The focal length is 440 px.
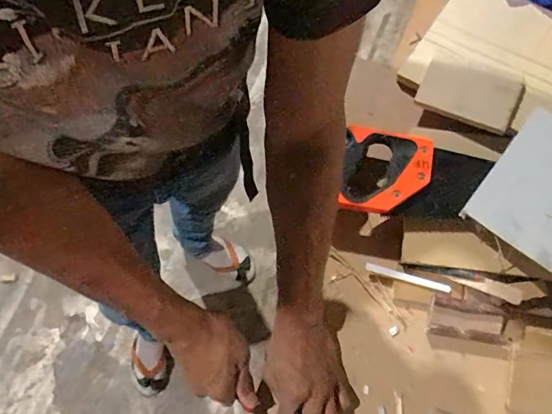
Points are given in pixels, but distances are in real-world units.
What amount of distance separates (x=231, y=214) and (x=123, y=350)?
475 mm

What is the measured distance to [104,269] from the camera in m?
0.407

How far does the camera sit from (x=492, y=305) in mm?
504

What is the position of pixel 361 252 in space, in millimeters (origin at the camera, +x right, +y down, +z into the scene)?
(113, 60, 571)

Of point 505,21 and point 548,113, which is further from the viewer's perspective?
point 505,21

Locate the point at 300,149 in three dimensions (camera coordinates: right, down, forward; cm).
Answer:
(2.3, -5.2, 40.0)

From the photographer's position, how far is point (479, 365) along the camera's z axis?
50.2 centimetres

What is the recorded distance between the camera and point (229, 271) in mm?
1243

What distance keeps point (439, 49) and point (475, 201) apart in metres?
0.235

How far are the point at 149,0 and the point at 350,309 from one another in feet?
1.336

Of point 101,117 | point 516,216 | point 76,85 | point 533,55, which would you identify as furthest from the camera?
point 533,55

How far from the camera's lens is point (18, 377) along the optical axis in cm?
121.6

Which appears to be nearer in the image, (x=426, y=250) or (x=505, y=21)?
(x=426, y=250)

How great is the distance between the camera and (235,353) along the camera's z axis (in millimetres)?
473

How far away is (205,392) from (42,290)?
99.8 centimetres

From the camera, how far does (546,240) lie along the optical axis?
497mm

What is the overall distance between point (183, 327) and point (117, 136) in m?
0.204

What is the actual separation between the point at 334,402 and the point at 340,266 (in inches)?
6.29

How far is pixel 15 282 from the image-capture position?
4.280ft

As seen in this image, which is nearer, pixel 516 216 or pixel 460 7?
pixel 516 216

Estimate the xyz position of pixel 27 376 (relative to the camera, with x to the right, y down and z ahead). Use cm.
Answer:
(-64.3, 44.3, 121.6)

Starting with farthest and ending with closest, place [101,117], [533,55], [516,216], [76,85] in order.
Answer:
[533,55] → [516,216] → [101,117] → [76,85]

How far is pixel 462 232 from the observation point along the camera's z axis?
0.522m
